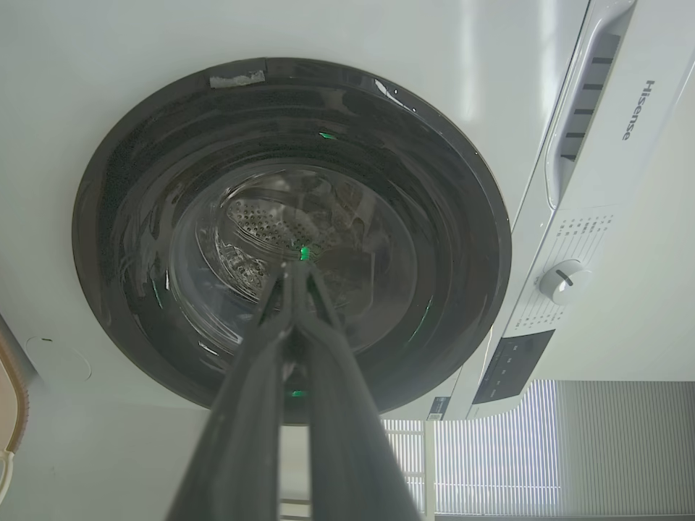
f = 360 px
How far into the scene is the spot at (515, 357), counting from the camera in mm? Just the number.
584
closer to camera: the spot at (494, 74) or the spot at (201, 337)?
spot at (494, 74)
How far does the camera sit from the spot at (104, 264) in mm? Just the number.
395
Is the spot at (41, 386) more than 900 millimeters from where the picture was taken? Yes or no?
no
